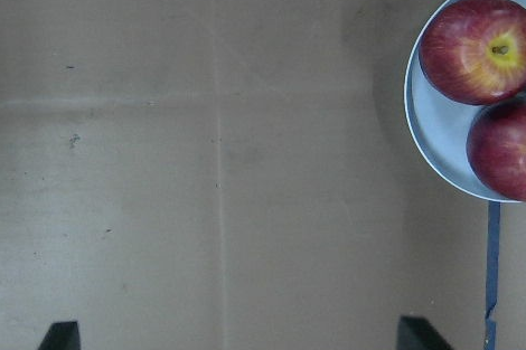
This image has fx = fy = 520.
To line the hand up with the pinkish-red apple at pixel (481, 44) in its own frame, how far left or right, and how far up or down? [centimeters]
18.0 to the right; 10.6 up
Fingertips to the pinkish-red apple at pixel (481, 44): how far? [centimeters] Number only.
29.4
